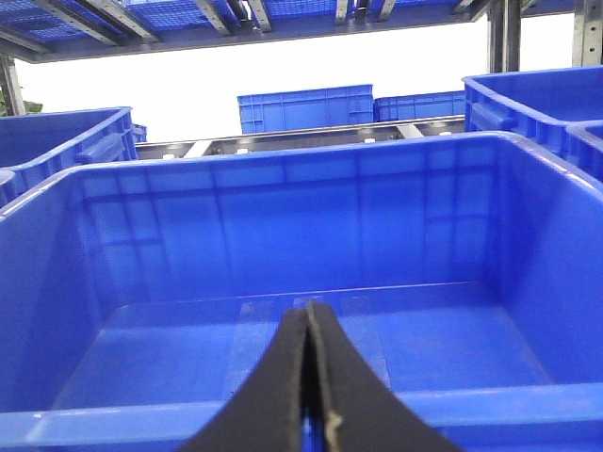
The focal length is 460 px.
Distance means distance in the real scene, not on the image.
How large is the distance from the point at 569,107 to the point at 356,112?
785 millimetres

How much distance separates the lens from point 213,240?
0.475 meters

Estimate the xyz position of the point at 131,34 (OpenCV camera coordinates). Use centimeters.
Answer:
(-70.7, -76.6, 197.9)

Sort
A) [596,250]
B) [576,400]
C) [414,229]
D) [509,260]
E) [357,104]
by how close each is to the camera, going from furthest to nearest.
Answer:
[357,104], [414,229], [509,260], [596,250], [576,400]

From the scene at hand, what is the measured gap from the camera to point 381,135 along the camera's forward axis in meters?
1.108

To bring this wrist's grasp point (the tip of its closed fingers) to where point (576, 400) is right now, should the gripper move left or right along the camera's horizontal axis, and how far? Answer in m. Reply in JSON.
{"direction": "right", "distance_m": 0.101}

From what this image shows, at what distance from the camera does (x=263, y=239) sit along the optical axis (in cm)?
47.3

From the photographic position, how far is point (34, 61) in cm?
200.1

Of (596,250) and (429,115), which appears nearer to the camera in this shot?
(596,250)

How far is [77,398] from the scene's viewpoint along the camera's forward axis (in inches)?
15.32

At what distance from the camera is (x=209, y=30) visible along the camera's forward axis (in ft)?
6.516

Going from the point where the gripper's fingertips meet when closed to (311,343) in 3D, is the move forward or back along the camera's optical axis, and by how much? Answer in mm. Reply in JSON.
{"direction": "back", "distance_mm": 22}

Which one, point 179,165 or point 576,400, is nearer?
point 576,400

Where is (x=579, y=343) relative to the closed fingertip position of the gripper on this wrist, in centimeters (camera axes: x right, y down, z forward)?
(19.0, 5.6, 20.5)

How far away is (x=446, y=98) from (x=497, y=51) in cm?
27.7

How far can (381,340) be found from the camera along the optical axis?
427 mm

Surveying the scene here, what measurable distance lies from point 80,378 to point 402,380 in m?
0.279

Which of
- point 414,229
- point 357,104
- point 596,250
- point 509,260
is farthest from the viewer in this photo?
point 357,104

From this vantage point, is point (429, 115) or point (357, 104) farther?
point (429, 115)

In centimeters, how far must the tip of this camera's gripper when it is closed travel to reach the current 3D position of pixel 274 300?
38.2

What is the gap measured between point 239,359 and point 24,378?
0.167 meters

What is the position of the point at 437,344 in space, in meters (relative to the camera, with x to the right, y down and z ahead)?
(0.124, 0.115, 0.415)

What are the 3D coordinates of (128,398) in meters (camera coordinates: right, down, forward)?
(-0.141, 0.152, 0.388)

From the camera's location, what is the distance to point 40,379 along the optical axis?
370mm

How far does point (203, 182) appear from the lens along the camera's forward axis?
0.449 metres

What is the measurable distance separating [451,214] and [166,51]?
1.858 m

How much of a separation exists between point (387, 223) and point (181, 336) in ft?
0.760
